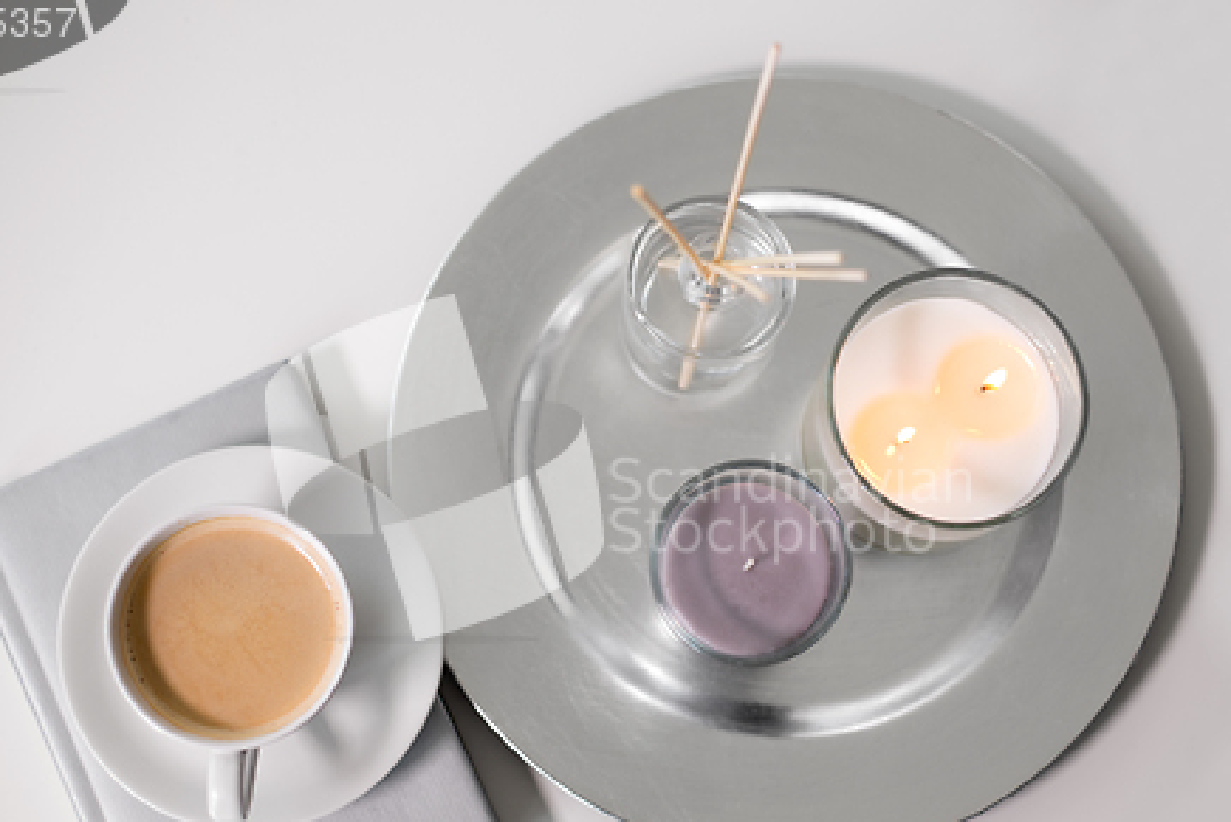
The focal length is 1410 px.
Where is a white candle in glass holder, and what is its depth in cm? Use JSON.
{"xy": [947, 408], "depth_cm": 55.7}
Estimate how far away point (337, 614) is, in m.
0.557
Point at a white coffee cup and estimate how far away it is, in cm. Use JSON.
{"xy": [230, 749], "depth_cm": 52.5}
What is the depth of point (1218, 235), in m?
0.628
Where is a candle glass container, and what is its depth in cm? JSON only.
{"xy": [1048, 382], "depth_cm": 55.6}
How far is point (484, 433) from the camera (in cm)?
58.4
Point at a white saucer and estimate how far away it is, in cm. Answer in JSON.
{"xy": [297, 758], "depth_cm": 56.6}
